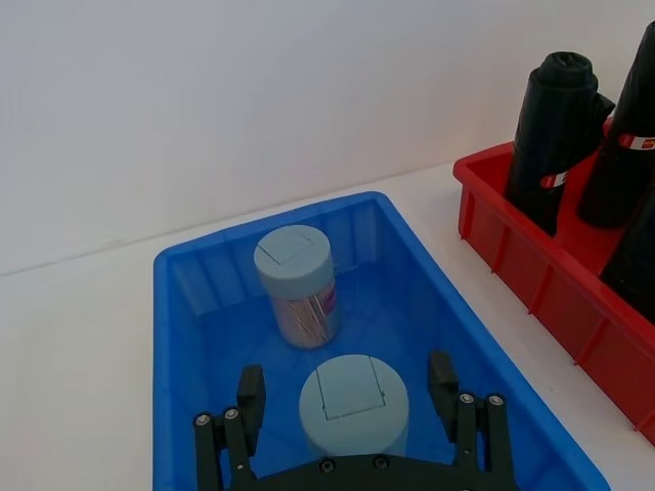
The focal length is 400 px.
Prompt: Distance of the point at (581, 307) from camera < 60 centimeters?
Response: Yes

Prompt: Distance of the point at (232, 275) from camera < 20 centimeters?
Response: No

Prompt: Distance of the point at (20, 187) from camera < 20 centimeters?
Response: No

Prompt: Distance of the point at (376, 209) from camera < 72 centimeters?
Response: Yes

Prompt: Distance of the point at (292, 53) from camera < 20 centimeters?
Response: No

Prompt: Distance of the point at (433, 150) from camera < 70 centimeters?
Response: Yes

